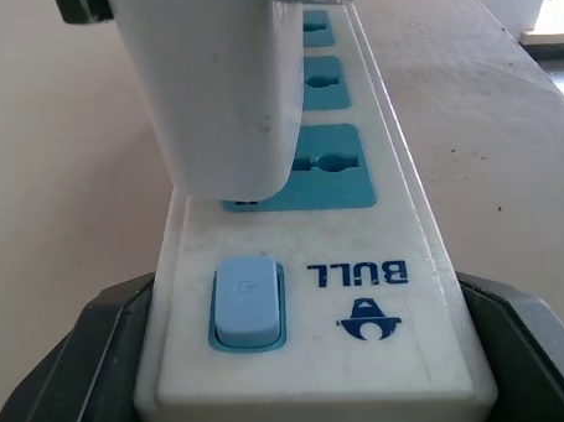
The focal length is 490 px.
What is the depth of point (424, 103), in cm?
19.9
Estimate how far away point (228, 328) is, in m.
0.079
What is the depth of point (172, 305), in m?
0.090
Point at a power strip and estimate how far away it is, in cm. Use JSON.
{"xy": [378, 374], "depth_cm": 7.5}
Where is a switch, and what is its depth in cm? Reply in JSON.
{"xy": [246, 285], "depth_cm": 8.7}
